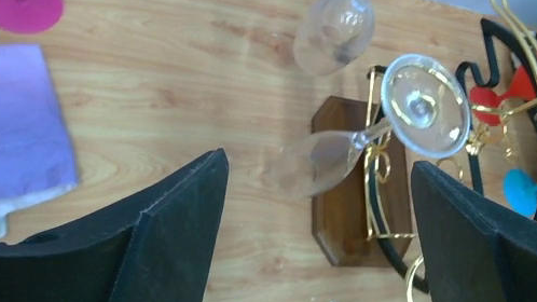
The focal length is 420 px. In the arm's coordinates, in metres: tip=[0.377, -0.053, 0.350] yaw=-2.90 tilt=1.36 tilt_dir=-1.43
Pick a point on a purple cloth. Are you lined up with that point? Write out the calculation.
Purple cloth: pixel (21, 152)
Going straight down, the gripper lands at: (184, 264)
Gap right in the picture ≈ -0.162 m
Gap up in the picture ≈ 0.082 m
Picture right, in the arm's axes = (cos(yaw), sin(yaw)) = (cos(-2.90), sin(-2.90)) = (-0.971, -0.239)
Picture up, in the arm's axes = (-sin(yaw), cos(yaw)) = (0.239, -0.971)
Move = gap right × picture right + gap up × picture up = -0.162 × (-0.971, -0.239) + 0.082 × (0.239, -0.971) = (0.177, -0.041) m
New position = tip + move = (0.377, -0.053) + (0.177, -0.041) = (0.554, -0.094) m
Distance to move = √(0.177² + (-0.041)²) = 0.182 m
Lined up (within 0.02 m)? 0.182 ≥ 0.02, so no
